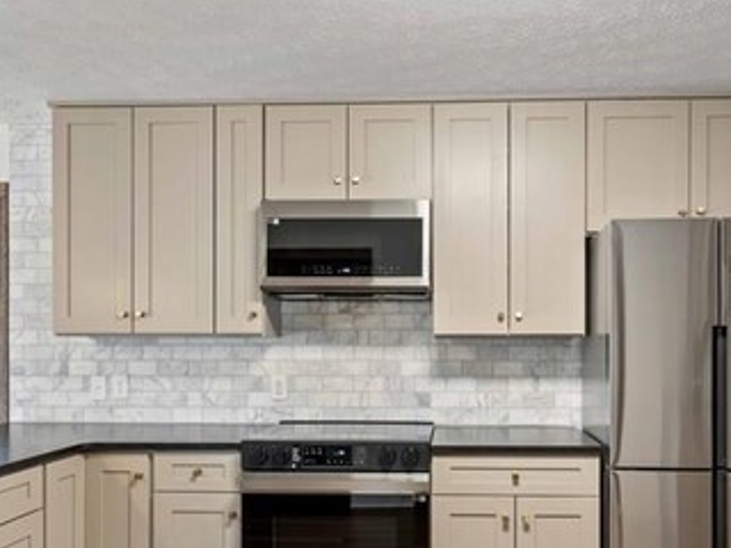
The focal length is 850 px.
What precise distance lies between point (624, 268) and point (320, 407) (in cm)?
164

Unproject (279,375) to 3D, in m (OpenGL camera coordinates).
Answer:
(-0.41, -0.50, -4.14)

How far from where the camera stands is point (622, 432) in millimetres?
3195

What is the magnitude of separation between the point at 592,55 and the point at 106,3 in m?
1.72

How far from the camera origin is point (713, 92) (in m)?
3.61

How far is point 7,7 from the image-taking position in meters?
2.92

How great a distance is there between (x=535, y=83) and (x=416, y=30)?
2.55 ft

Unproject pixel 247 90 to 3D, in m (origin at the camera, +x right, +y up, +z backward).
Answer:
(-0.50, 0.79, -3.77)

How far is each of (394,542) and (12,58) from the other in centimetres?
240

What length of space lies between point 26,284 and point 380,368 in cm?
178

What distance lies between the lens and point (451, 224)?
3803 millimetres

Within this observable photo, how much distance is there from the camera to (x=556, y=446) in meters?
3.32

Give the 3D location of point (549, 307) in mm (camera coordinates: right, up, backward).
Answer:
(823, -149, -3717)

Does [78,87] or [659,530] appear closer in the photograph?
[659,530]

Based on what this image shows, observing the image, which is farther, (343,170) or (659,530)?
(343,170)

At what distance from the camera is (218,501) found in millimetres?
3506

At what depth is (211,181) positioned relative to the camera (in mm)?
3954

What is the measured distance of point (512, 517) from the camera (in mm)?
3336

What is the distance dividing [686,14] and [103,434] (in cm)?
287

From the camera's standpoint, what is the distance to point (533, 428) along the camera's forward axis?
3.89 m

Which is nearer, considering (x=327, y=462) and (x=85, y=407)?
(x=327, y=462)
